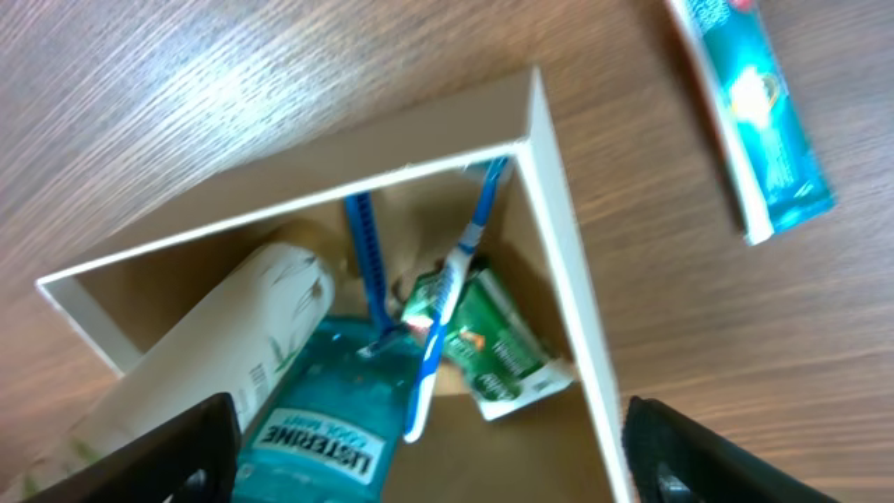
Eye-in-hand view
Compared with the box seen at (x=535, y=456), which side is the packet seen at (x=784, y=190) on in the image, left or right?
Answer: Right.
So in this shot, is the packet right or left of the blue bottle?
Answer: Right.
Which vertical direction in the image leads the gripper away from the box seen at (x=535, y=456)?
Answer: Up.
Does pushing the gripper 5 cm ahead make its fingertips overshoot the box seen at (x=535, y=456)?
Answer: No.
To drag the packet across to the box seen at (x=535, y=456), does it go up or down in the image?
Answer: Down.
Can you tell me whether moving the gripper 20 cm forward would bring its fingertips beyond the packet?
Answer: Yes.
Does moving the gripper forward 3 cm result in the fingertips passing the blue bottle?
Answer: No.
